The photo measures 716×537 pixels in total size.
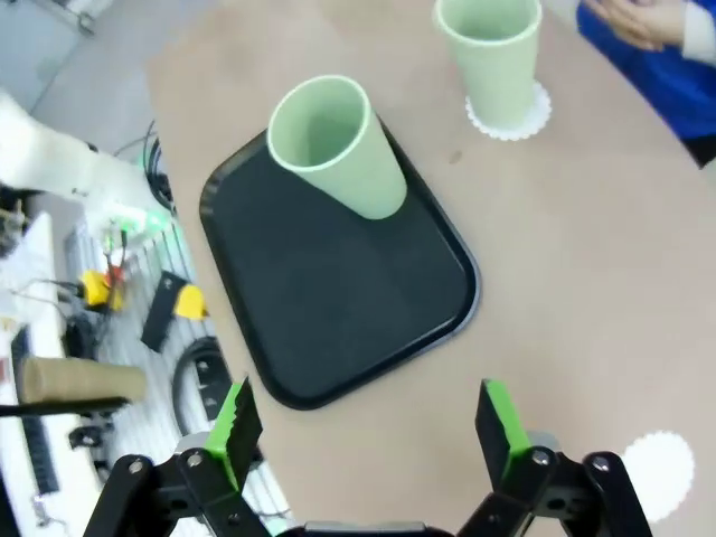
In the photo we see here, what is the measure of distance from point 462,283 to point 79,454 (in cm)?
85.5

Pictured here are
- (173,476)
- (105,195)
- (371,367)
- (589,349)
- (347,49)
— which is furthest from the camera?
(105,195)

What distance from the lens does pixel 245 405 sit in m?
0.125

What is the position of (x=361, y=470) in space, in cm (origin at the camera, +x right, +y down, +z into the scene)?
(0.0, 19.9, 39.9)

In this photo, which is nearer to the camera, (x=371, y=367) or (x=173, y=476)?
(x=173, y=476)

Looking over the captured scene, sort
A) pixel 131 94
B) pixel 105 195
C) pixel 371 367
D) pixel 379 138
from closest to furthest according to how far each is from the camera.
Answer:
pixel 379 138, pixel 371 367, pixel 105 195, pixel 131 94

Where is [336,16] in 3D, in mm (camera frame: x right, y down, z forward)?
(-38, -399, 517)

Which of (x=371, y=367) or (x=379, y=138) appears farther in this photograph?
(x=371, y=367)

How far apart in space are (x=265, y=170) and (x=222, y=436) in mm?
441

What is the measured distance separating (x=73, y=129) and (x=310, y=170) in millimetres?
3055

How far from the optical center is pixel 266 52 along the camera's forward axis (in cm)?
55.0

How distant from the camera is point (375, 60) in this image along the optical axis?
47.8 cm

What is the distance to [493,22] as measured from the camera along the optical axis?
1.013 ft

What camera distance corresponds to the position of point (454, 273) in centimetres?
39.5

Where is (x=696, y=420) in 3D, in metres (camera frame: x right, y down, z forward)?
(0.339, 0.140, 0.292)

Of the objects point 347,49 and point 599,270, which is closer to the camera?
point 599,270

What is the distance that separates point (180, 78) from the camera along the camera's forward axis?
2.019 ft

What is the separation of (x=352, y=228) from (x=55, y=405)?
532 millimetres

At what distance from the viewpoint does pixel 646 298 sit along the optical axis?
1.090 ft

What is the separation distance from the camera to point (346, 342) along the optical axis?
16.60 inches

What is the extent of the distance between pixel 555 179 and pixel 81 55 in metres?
3.964

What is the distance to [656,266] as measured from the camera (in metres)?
0.332

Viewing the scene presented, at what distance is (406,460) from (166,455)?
521 mm
